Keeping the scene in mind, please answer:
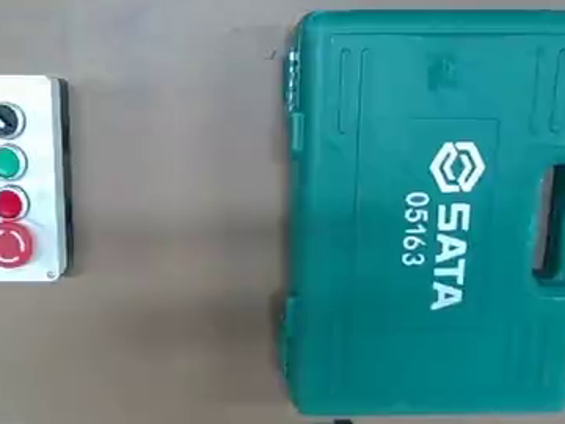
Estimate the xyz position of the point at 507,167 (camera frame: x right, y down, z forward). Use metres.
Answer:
(0.181, -0.036, 0.522)

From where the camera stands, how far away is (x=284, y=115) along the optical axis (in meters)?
0.560

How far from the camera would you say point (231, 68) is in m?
0.547

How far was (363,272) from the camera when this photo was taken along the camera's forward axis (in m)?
0.519

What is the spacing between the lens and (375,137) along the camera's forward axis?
0.502 metres

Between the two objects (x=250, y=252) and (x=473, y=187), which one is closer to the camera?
(x=473, y=187)

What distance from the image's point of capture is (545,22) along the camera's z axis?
0.509 meters

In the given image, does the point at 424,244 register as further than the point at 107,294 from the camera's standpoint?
No

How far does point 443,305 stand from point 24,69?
42.0 cm

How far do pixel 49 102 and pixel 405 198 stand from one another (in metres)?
0.298

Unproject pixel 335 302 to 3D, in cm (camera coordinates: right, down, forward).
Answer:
(4.3, 7.7, 52.0)

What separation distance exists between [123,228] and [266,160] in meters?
0.147

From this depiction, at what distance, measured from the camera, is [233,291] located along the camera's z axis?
0.582 metres

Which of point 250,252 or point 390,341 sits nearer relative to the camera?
point 390,341

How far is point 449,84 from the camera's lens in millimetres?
503

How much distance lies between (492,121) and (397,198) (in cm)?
9.5

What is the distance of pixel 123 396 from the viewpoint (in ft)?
1.920

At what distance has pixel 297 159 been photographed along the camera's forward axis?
0.512 meters

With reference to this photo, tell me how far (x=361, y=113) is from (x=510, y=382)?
0.896 feet

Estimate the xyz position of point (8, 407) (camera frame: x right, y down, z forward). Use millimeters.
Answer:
(-274, 197, 571)

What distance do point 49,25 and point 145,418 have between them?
38.6 centimetres
